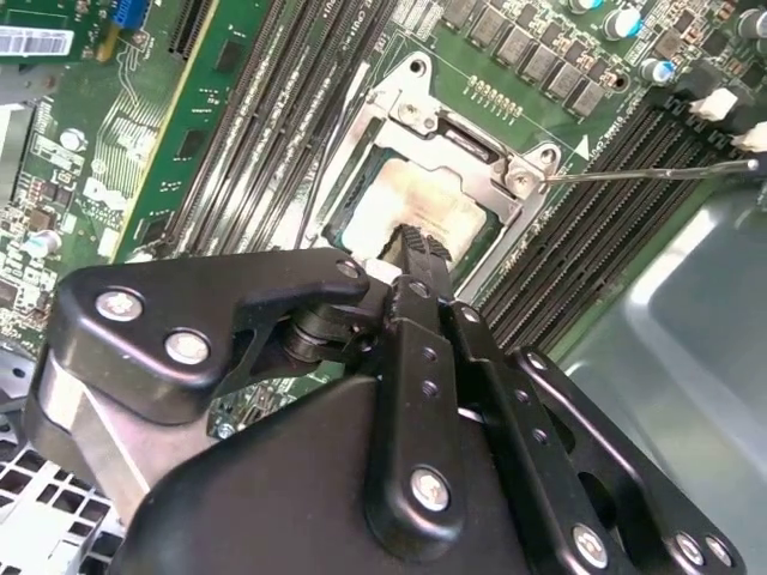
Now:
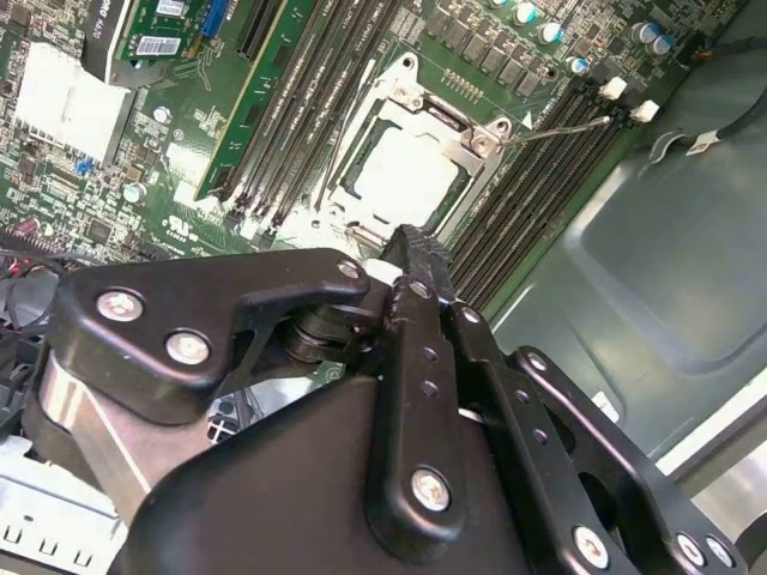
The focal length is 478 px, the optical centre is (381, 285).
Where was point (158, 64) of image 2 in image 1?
[43, 69]
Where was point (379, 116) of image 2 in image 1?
[376, 143]
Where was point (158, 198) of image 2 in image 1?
[77, 250]
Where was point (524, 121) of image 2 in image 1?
[578, 149]
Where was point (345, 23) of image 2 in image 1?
[327, 10]
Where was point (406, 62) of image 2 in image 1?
[415, 66]
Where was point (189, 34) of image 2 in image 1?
[91, 24]
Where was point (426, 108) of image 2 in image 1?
[442, 131]
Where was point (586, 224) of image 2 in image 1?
[657, 285]
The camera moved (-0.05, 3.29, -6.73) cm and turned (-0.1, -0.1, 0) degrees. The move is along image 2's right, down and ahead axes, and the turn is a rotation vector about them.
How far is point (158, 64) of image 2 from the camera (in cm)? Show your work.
In image 1: (43, 69)
Lens distortion: small
Corrected for the turn = (43, 69) rotated by (0.1, 0.1, 0) degrees = (44, 68)
Parallax in x = 44 − 158 = -114 px
Pixels from centre = 44 − 381 = -337 px
Depth = (focal length × move right − pixels from centre × move ahead) / parallax = (478 × (-0.05) − (-337) × (-6.73)) / (-114) = (-23.9 − 2268.01) / (-114) = -2291.91 / (-114) = 20.1 cm
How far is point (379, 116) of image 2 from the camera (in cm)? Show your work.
In image 1: (376, 143)
Lens distortion: small
Corrected for the turn = (376, 143) rotated by (0.1, 0.1, 0) degrees = (377, 142)
Parallax in y = 142 − 116 = 26 px
Pixels from centre = 142 − 285 = -143 px
Depth = (focal length × move down − pixels from centre × move ahead) / parallax = (478 × 3.29 − (-143) × (-6.73)) / 26 = (1572.62 − 962.39) / 26 = 610.23 / 26 = 23.5 cm
